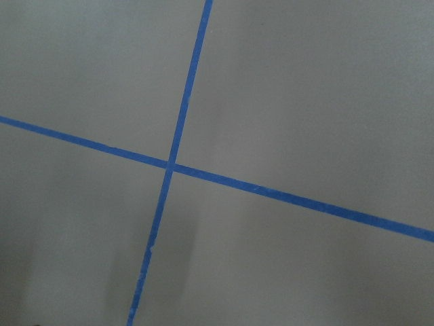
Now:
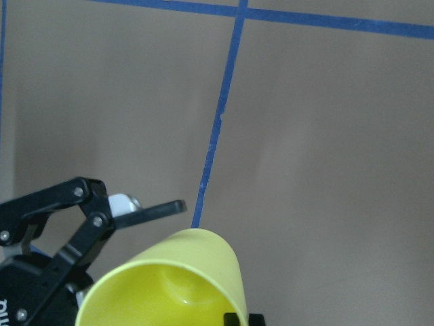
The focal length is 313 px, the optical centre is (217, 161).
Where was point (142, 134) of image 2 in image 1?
[80, 257]
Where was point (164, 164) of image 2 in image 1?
[98, 287]
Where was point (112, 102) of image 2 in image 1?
[55, 224]
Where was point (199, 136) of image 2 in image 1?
[131, 264]
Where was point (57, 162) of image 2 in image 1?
out of view
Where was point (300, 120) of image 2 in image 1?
[215, 259]
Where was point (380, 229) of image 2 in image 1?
out of view
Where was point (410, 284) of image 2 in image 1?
out of view
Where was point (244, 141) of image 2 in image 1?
[169, 273]
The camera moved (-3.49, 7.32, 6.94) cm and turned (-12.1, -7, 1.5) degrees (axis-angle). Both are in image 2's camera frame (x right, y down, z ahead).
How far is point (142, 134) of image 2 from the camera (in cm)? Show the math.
In image 1: (80, 257)
Lens distortion: small
With the camera's turn undone = (80, 257) rotated by (12.1, 7, -1.5) degrees = (129, 188)
Disparity in y = 188 − 134 = 54 px
Pixels from centre = 188 − 161 = 27 px
Depth = (focal length × move down − pixels from centre × move ahead) ÷ disparity = (313 × 7.32 − 27 × 6.94) ÷ 54 = (2291.16 − 187.38) ÷ 54 = 2103.78 ÷ 54 = 39.0 cm
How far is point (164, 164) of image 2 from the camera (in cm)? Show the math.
In image 1: (98, 287)
Lens distortion: small
With the camera's turn undone = (98, 287) rotated by (12.1, 7, -1.5) degrees = (148, 214)
Disparity in y = 214 − 164 = 50 px
Pixels from centre = 214 − 161 = 53 px
Depth = (focal length × move down − pixels from centre × move ahead) ÷ disparity = (313 × 7.32 − 53 × 6.94) ÷ 50 = (2291.16 − 367.82) ÷ 50 = 1923.34 ÷ 50 = 38.5 cm
